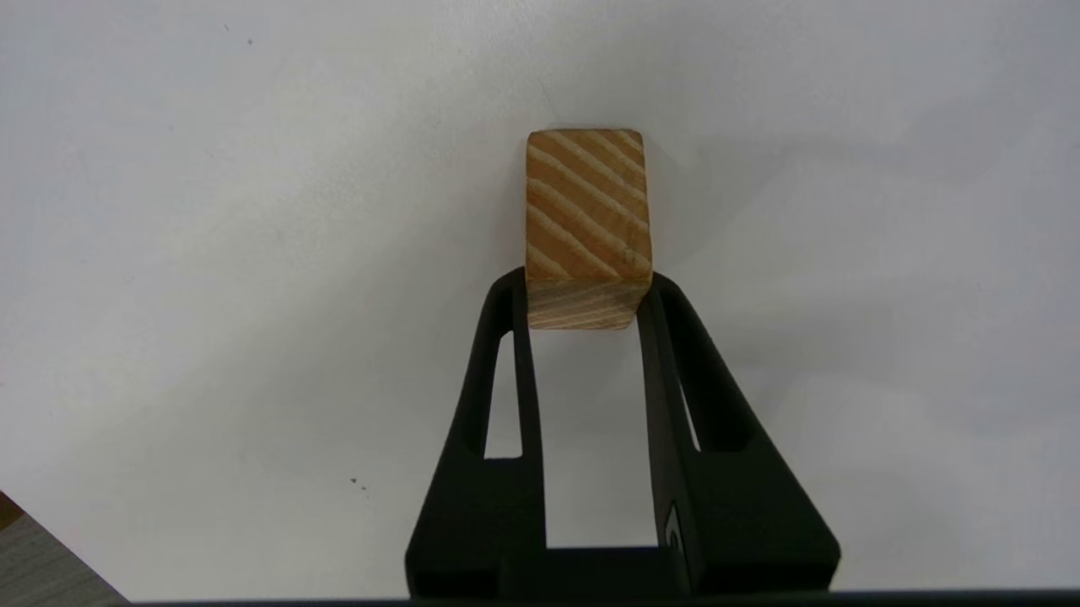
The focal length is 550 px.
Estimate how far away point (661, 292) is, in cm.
11.0
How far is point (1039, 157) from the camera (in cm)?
10.9
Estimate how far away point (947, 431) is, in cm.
13.8
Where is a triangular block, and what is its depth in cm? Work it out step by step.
Location: (588, 222)
Edge pixels: (526, 229), (650, 229)
Size in the image = 650 - 526 = 124 px
Actual size ~ 2.4 cm
Distance from the camera = focal length * actual size / size in the image = 550 * 2.4 / 124 = 10.6 cm
